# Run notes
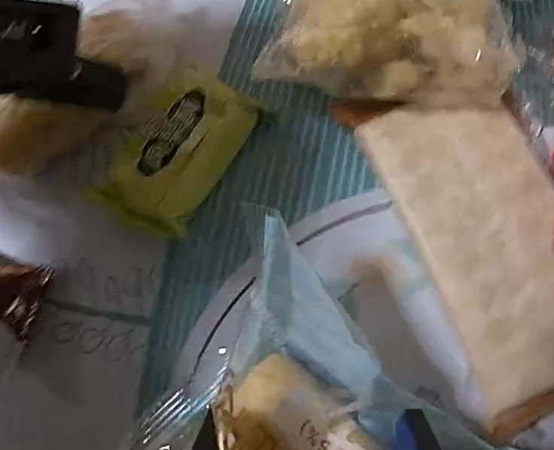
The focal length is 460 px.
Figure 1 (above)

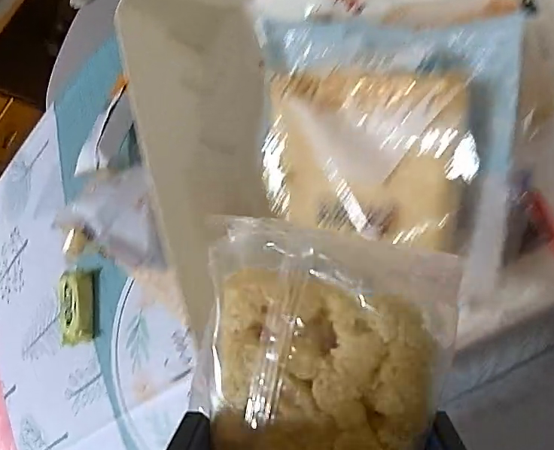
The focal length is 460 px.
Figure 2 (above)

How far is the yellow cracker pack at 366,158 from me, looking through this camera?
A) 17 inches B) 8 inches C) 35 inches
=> B
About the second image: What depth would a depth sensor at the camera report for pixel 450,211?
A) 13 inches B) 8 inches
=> B
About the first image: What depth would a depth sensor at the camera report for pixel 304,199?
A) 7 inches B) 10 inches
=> A
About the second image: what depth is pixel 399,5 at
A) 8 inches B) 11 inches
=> B
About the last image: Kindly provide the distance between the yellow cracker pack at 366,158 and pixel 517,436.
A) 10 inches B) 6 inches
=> B
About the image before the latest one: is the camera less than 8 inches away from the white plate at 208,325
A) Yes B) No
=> A
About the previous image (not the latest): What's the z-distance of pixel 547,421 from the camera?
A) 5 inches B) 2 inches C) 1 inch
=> A
